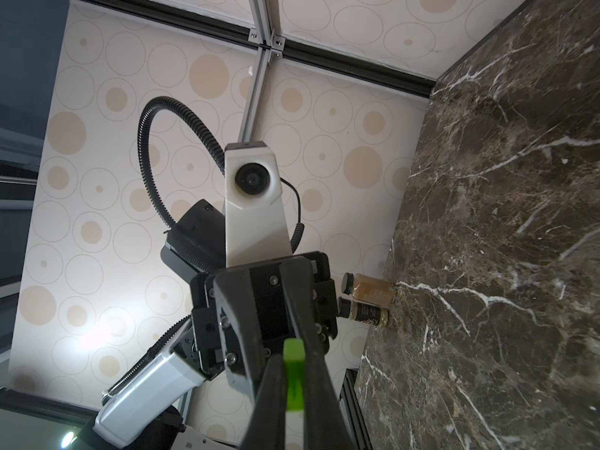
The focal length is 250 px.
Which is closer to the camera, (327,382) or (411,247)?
(327,382)

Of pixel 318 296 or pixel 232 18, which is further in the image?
pixel 232 18

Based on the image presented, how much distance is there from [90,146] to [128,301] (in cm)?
39.8

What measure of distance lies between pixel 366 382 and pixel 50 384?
0.876m

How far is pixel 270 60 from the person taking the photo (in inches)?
24.90

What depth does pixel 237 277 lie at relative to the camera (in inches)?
6.17

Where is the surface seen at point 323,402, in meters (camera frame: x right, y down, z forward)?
(0.006, 0.045, 0.069)

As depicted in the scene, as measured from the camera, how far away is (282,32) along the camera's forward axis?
23.71 inches

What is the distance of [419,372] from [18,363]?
103.7 cm

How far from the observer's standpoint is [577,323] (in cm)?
20.8

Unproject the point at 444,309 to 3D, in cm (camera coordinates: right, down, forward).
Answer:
(21.0, 11.4, 37.0)

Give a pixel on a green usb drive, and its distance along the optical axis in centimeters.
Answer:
[294, 362], 8.7 centimeters

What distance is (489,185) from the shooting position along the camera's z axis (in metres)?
0.340

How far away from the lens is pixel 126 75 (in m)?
0.637

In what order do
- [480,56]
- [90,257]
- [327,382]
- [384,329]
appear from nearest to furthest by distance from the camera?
[327,382]
[480,56]
[384,329]
[90,257]

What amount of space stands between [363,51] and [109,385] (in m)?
1.065

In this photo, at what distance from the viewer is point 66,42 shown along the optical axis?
2.062ft

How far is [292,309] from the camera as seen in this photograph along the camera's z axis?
13.4 cm
